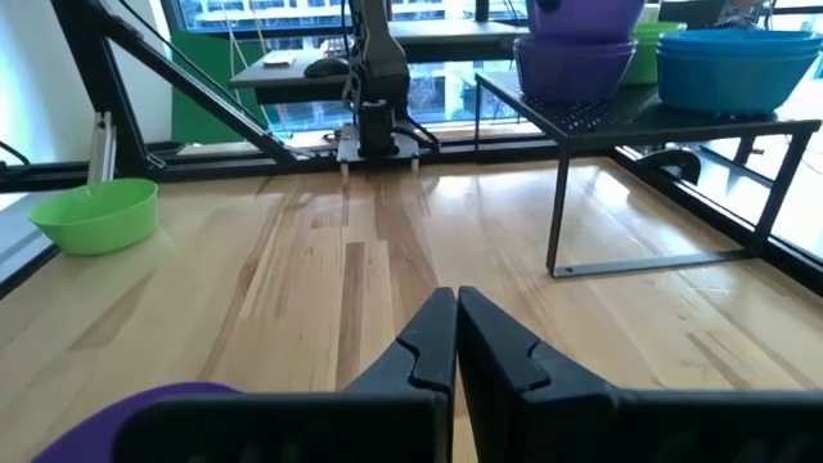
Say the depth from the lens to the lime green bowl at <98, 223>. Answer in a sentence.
The lime green bowl at <98, 223> sits about 43.1 centimetres away.
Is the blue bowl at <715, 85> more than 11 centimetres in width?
No
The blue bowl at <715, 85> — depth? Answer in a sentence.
I'd estimate 34.2 centimetres.
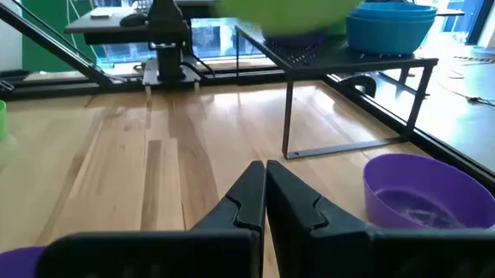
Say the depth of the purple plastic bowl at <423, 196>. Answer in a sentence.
The purple plastic bowl at <423, 196> sits about 32.8 centimetres away.
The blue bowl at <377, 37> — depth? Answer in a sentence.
I'd estimate 37.3 centimetres.
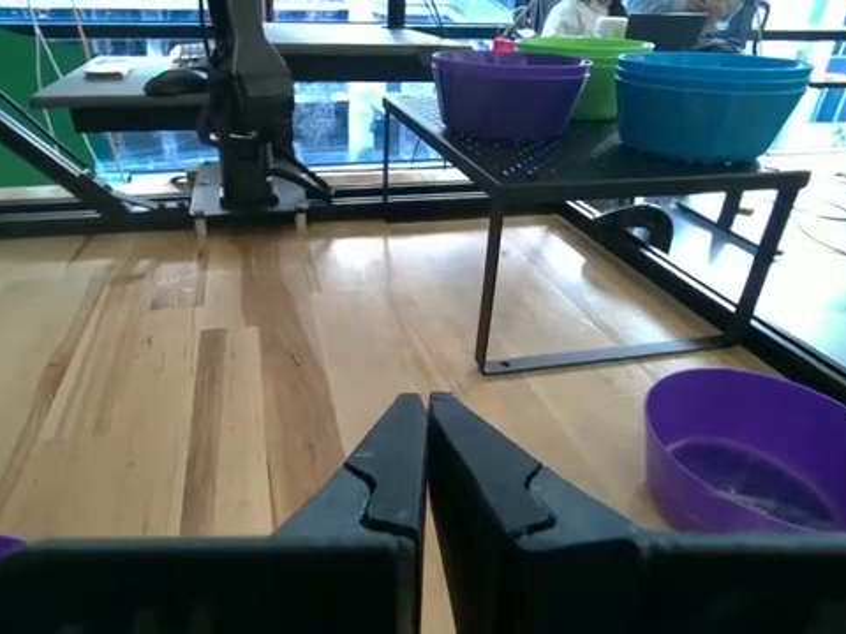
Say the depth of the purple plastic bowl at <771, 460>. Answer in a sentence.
The purple plastic bowl at <771, 460> sits about 32.1 centimetres away.
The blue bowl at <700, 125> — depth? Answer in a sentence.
I'd estimate 36.1 centimetres.
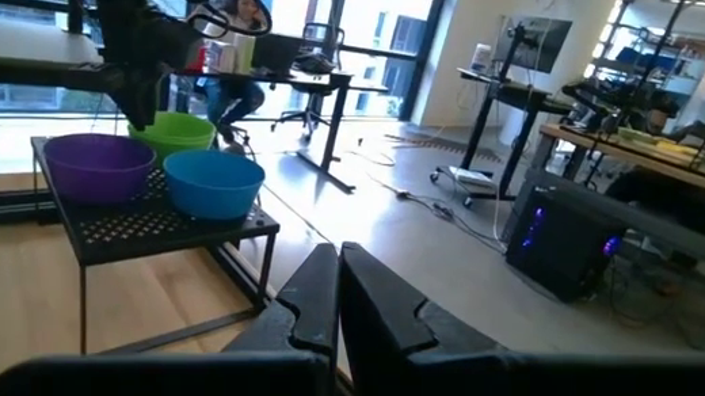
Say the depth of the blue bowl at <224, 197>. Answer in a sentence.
The blue bowl at <224, 197> sits about 47.7 centimetres away.
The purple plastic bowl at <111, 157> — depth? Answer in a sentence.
I'd estimate 54.2 centimetres.
